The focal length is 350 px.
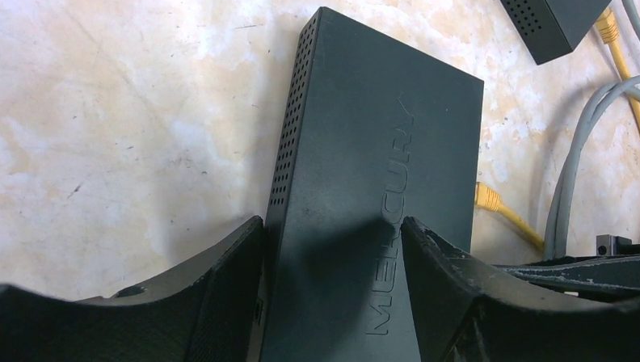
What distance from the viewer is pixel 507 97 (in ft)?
0.757

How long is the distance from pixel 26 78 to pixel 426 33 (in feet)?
0.630

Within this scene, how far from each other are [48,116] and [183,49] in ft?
0.181

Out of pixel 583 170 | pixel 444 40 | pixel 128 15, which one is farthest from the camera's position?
pixel 583 170

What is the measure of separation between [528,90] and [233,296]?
0.243 m

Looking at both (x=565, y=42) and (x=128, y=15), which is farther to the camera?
(x=565, y=42)

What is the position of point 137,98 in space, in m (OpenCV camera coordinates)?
(-0.072, -0.032, 0.140)

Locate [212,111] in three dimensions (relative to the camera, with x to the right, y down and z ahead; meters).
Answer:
(-0.046, -0.030, 0.151)

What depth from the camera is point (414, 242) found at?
12.6 centimetres

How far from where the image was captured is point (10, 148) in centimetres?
12.3

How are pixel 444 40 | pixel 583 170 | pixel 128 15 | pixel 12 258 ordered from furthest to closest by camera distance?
pixel 583 170 > pixel 444 40 > pixel 128 15 > pixel 12 258

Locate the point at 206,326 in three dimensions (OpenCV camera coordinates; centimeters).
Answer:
(-2.6, 3.4, 8.2)

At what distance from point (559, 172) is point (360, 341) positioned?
0.205 metres

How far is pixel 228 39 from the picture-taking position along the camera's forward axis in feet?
0.513

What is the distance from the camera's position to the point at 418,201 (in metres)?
0.158

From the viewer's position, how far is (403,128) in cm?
15.8

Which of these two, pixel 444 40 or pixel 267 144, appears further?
pixel 444 40

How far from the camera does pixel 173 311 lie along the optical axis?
0.065m

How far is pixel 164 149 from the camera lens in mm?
142

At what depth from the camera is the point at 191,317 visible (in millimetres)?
74

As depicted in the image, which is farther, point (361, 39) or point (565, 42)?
point (565, 42)

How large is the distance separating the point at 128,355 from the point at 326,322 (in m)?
0.090

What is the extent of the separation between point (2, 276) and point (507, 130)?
0.865 feet
